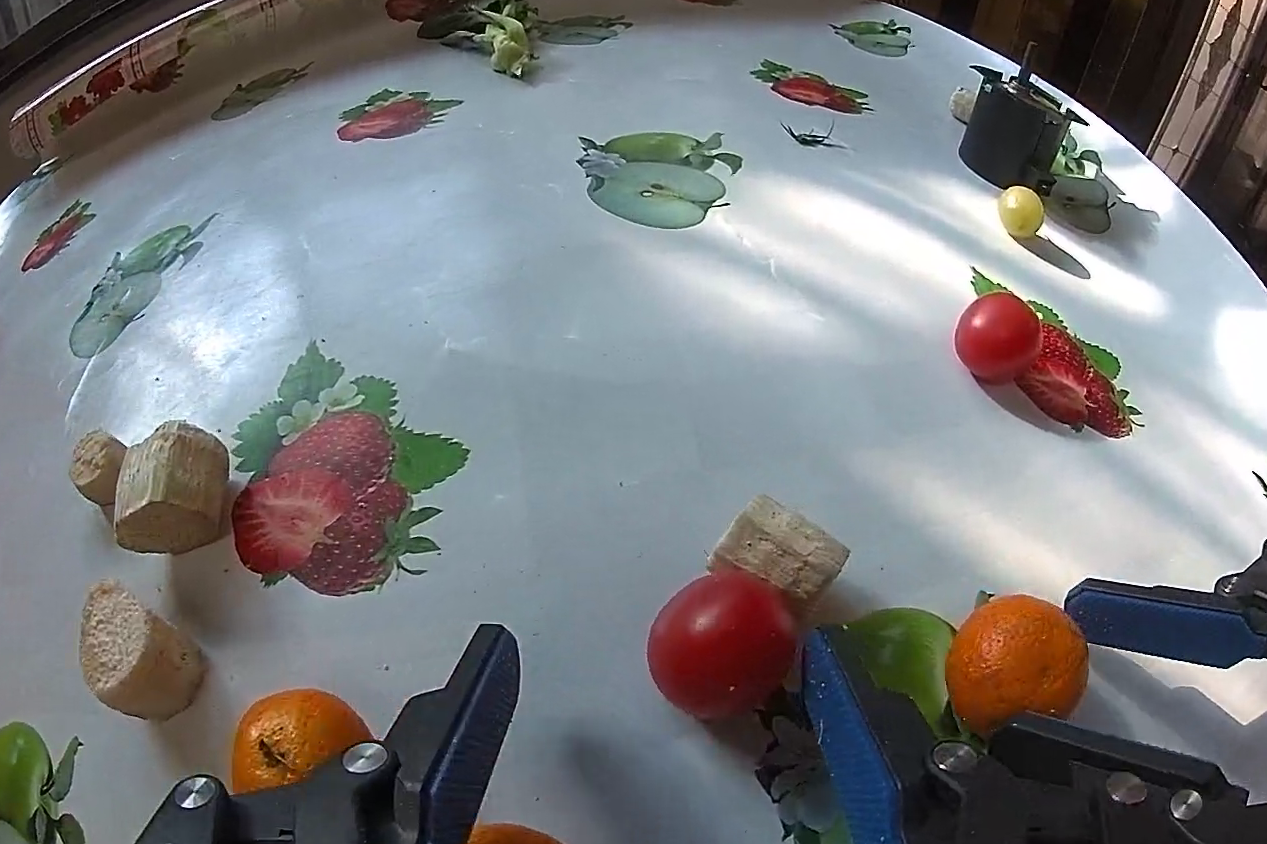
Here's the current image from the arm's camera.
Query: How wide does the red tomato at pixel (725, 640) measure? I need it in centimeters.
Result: The red tomato at pixel (725, 640): about 3.2cm.
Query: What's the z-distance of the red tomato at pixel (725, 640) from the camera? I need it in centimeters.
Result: Somewhere near 11.7cm.
